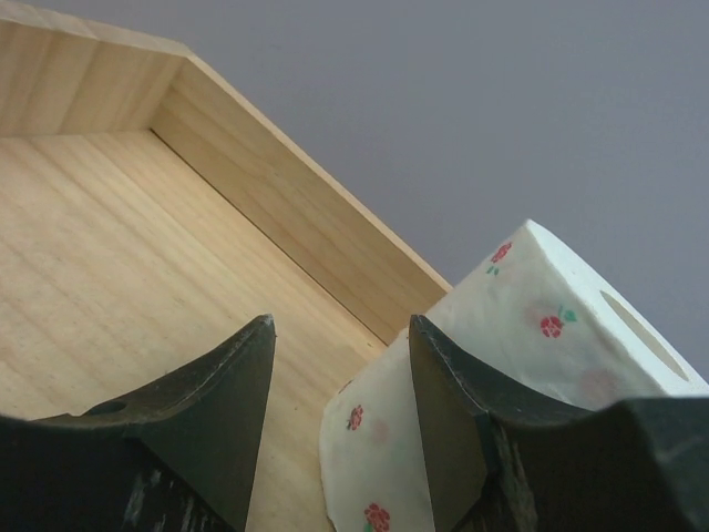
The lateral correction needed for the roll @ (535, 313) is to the right.
